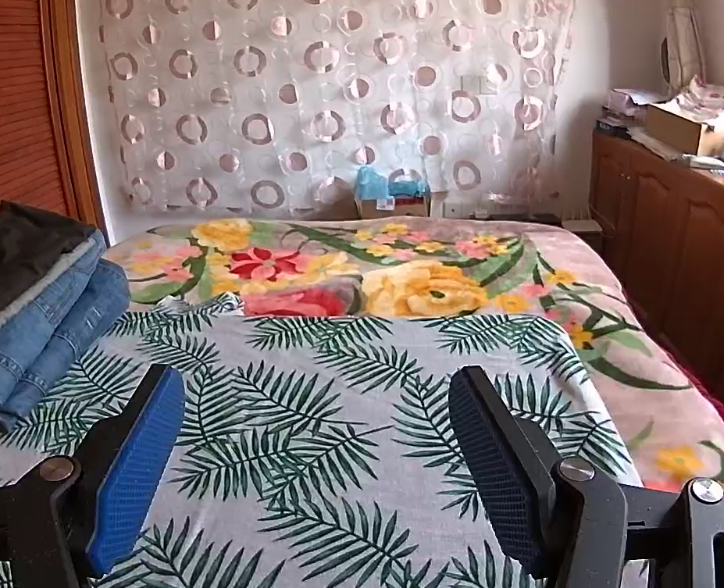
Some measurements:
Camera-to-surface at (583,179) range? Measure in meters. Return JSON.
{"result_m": 2.06}
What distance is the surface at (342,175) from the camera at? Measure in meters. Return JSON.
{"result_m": 2.14}
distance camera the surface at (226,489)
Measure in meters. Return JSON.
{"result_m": 0.33}
